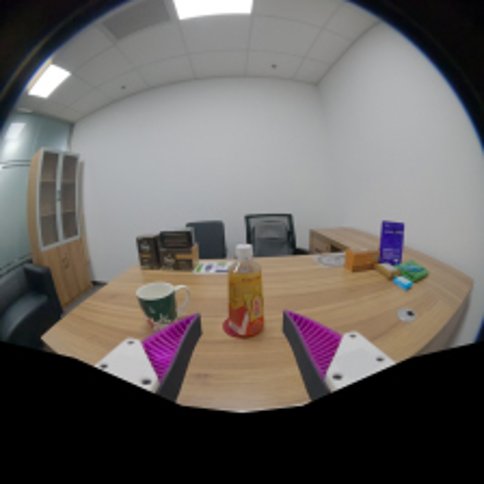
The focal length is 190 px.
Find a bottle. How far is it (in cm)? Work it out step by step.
Location: (245, 294)
Edges: (230, 290), (260, 290)
Size in the image = 260 - 230 = 30 px
Actual size ≈ 5.5 cm
Distance from the camera = focal length * actual size / size in the image = 190 * 5.5 / 30 = 34.8 cm
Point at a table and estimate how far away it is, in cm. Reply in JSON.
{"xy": [325, 299], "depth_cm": 47.9}
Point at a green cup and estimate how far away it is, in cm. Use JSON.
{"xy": [156, 303], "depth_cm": 33.1}
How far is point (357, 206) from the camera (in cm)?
153.1
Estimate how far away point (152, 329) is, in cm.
35.9
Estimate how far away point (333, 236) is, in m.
1.315
